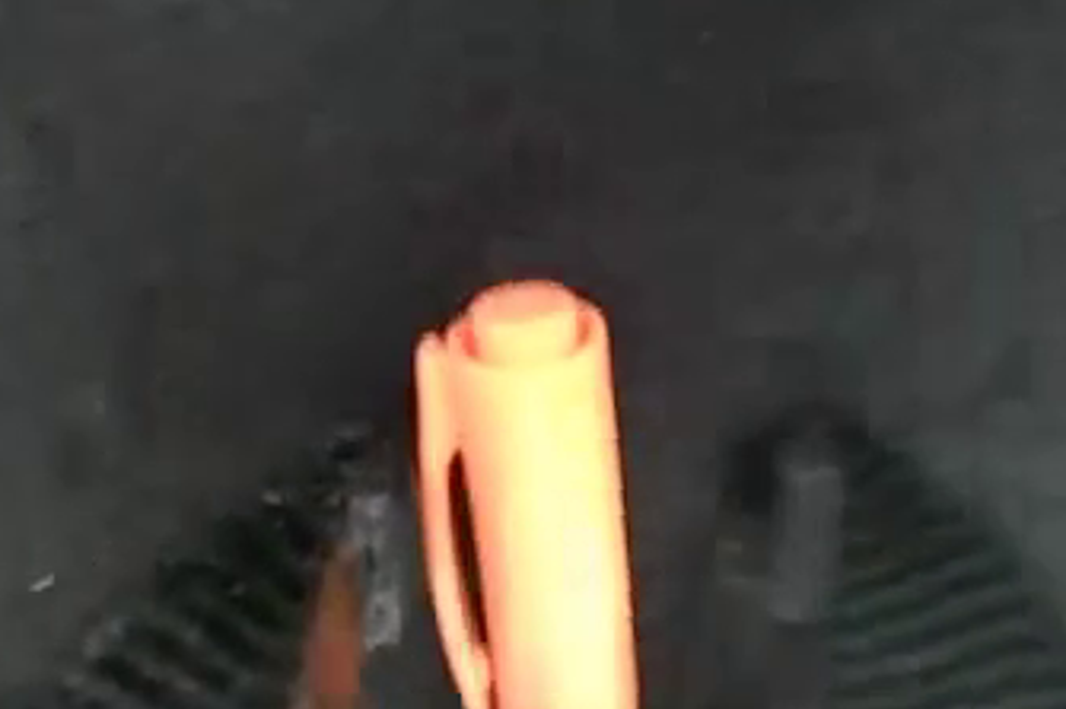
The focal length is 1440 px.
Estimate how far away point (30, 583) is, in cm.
13.2
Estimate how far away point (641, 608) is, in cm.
13.1
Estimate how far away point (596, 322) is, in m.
0.111
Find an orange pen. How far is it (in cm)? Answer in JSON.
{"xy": [517, 379], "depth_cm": 10.9}
